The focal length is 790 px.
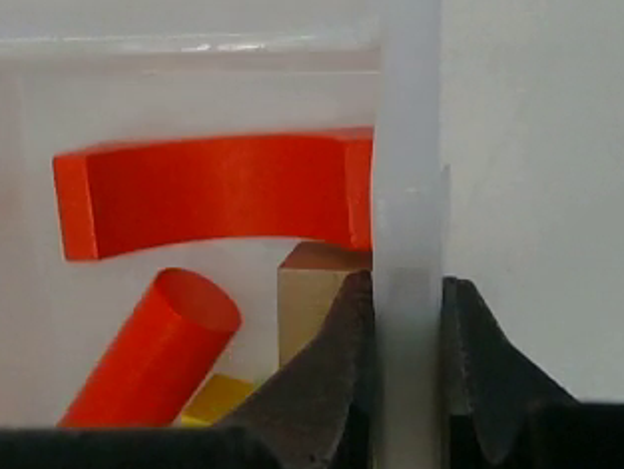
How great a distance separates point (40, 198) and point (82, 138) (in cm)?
2.3

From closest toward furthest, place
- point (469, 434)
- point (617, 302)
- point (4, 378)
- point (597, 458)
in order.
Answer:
1. point (597, 458)
2. point (469, 434)
3. point (4, 378)
4. point (617, 302)

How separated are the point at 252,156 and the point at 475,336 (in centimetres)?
11.1

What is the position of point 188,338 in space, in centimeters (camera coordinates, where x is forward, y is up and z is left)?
(21.8, -2.7, 3.2)

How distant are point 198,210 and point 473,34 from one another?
11.8 centimetres

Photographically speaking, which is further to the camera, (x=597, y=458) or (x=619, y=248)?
(x=619, y=248)

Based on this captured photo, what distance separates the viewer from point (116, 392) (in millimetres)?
221

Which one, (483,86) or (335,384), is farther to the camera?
(483,86)

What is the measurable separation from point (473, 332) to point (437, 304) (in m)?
0.017

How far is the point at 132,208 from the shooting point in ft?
0.687

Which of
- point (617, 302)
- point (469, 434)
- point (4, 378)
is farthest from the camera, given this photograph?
point (617, 302)

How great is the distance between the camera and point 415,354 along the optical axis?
0.126 metres

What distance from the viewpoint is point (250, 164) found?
0.207m

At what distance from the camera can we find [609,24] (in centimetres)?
26.3

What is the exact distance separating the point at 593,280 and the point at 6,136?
7.36 inches

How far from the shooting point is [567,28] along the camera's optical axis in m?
0.263

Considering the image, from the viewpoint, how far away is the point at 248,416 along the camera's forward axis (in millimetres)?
85

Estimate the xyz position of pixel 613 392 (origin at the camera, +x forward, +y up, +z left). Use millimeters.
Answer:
(259, -54, -102)

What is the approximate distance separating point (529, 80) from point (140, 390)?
6.27 inches

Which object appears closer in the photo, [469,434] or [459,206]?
[469,434]

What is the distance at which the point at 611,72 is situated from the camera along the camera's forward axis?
0.263 meters

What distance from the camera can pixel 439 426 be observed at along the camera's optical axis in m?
0.128

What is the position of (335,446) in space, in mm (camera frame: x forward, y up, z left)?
(73, -19, -2)
